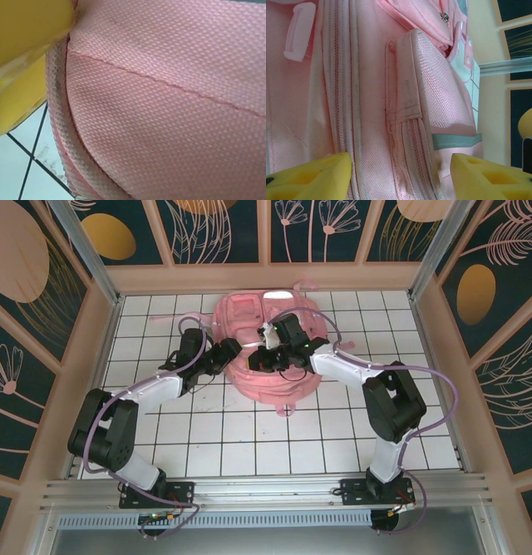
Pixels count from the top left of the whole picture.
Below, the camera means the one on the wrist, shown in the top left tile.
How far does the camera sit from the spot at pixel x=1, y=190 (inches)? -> about 13.6 inches
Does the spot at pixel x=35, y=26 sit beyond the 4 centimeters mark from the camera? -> yes
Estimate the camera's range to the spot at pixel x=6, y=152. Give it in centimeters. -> about 34.0 centimeters
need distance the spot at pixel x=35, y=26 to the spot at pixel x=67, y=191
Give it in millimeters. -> about 234 millimeters
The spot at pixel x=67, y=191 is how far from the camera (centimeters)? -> about 27.9 centimeters
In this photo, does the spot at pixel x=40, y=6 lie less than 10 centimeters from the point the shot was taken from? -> yes
